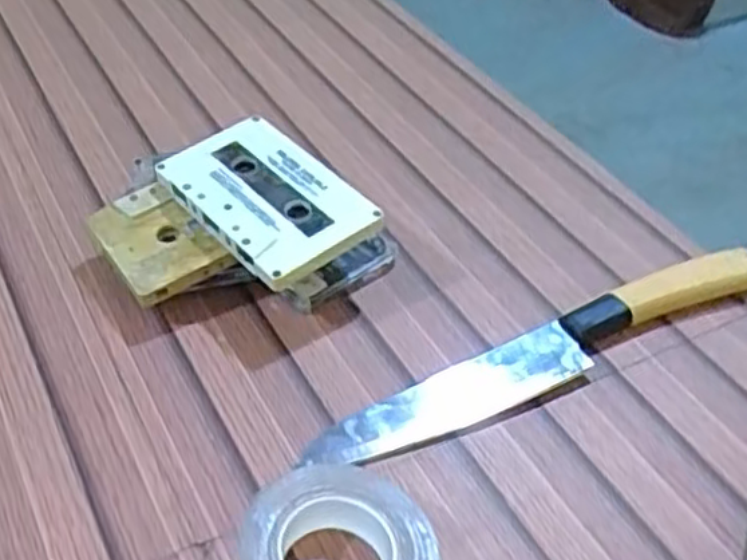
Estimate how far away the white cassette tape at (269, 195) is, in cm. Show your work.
Edge pixels: (156, 166), (382, 230)
Physical size ≈ 11.2 cm
Size in the image = sqrt((382 - 156)^2 + (230 - 166)^2) = 235 px
Focal length ≈ 870 px
Depth = focal length * physical size / size in the image = 870 * 11.2 / 235 = 41.5 cm
